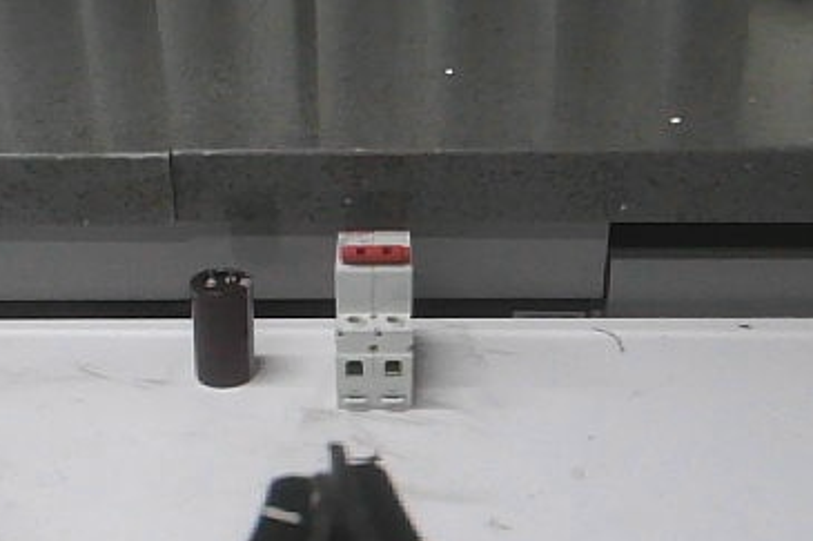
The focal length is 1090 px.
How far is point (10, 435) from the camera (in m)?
0.499
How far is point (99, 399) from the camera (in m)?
0.525
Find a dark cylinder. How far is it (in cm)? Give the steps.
Pixel: (219, 290)
Edge pixels: (222, 270), (222, 386)
Apparent size = 386 - 270 = 116 px
Actual size ~ 5.6 cm
Distance from the camera = focal length * actual size / apparent size = 1090 * 5.6 / 116 = 52.6 cm
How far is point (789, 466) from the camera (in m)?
0.461
